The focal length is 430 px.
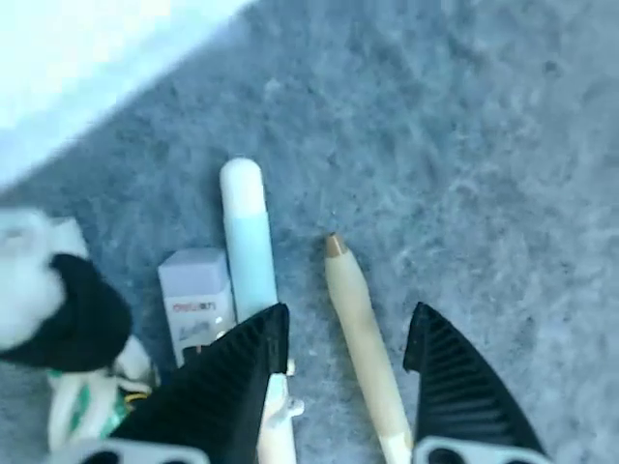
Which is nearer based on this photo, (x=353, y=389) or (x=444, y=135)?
(x=444, y=135)

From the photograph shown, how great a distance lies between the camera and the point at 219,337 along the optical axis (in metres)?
0.11

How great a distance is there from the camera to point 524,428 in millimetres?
81

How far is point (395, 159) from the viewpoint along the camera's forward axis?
12.0 cm

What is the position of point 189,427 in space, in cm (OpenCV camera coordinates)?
(-2.4, 3.6, 8.0)

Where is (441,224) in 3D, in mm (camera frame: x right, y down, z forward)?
(35, -2, 125)

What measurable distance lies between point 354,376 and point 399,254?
1.67 inches

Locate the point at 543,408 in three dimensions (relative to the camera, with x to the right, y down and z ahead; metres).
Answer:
(0.073, 0.058, 0.144)

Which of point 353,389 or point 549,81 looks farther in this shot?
point 353,389

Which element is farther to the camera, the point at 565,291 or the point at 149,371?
the point at 565,291

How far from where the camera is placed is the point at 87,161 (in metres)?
0.12

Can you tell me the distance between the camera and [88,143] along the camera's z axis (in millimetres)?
115

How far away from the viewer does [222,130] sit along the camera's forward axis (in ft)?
0.38

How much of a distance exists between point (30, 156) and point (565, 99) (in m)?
0.14

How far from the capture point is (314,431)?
14.4 cm

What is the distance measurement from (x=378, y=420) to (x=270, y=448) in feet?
0.11

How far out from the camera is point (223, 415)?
84mm

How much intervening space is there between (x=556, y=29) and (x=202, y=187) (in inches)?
4.01

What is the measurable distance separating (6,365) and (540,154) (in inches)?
6.66

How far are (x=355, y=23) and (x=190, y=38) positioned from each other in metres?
0.04

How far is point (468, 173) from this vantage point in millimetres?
122
